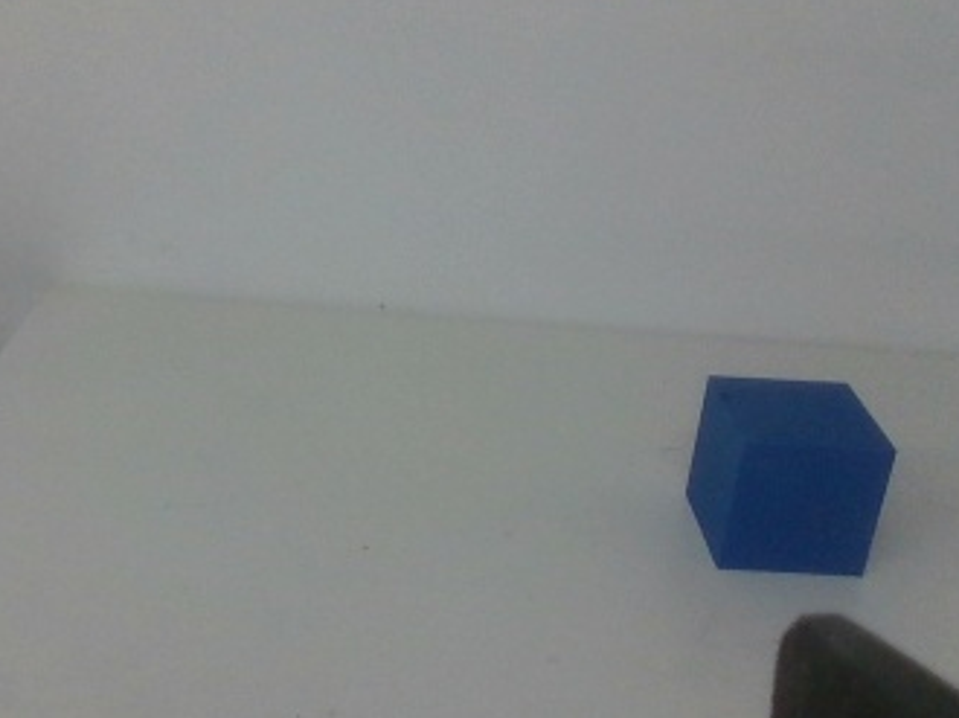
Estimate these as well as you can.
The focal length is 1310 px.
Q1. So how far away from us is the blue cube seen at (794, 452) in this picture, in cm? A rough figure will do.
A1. About 44 centimetres.

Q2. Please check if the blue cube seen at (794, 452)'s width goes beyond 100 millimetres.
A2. Nope.

